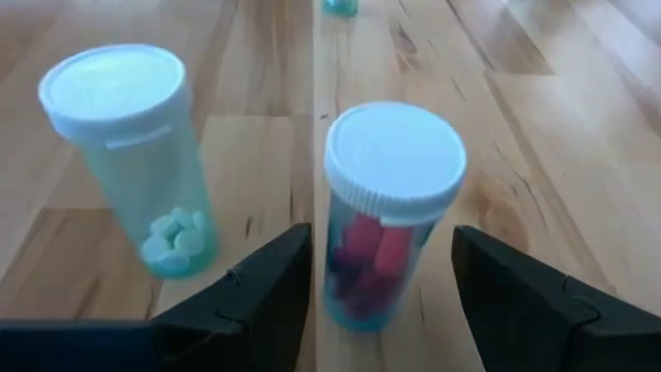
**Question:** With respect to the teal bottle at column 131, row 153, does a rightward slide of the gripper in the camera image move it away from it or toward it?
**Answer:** away from it

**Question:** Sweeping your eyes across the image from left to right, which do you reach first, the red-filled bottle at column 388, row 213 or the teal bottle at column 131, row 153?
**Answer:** the teal bottle

